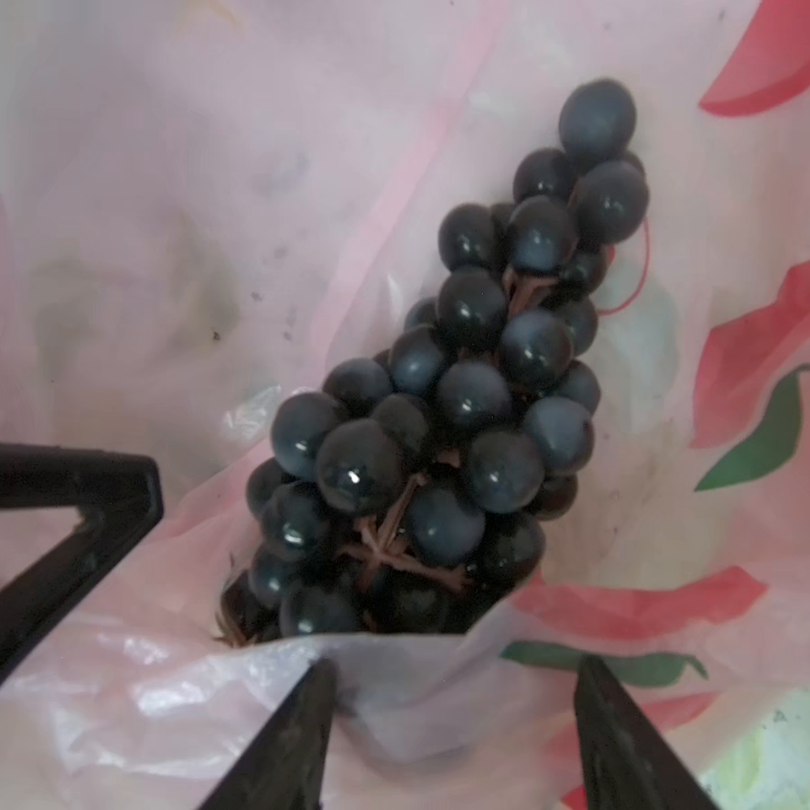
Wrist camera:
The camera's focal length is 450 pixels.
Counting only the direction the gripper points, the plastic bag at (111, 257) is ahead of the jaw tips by 9.5 cm.
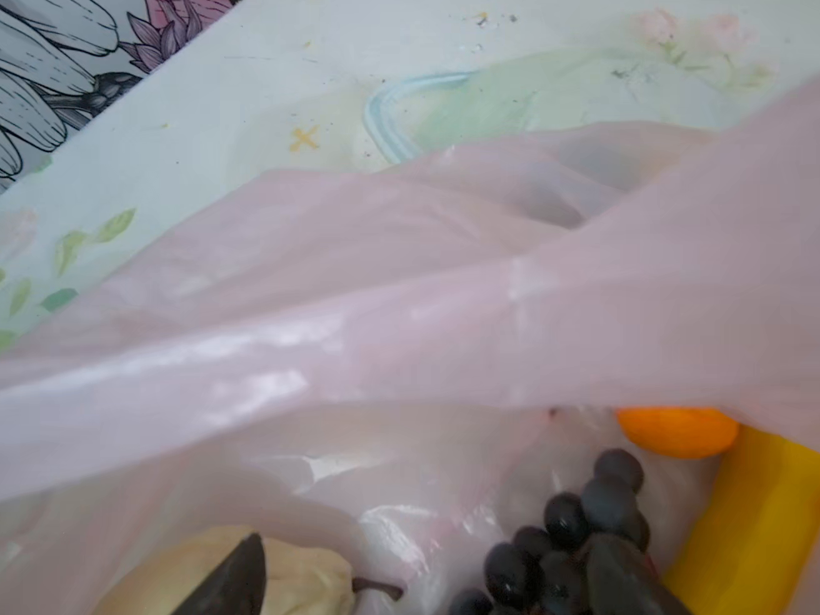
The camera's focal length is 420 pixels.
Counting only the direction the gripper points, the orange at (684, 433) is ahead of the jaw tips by 5.8 cm.
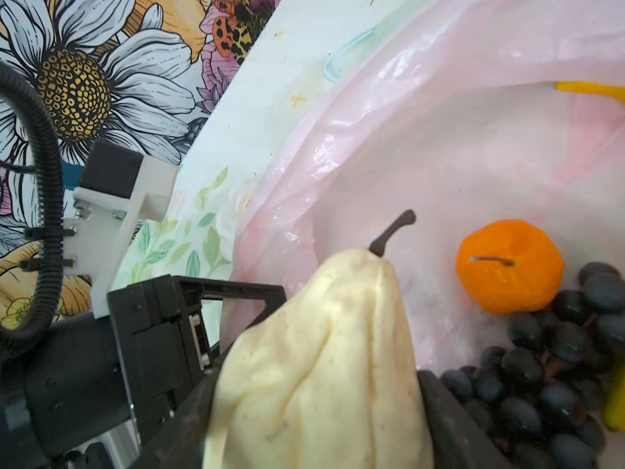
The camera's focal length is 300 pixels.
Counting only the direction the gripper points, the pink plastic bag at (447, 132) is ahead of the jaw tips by 19.3 cm.
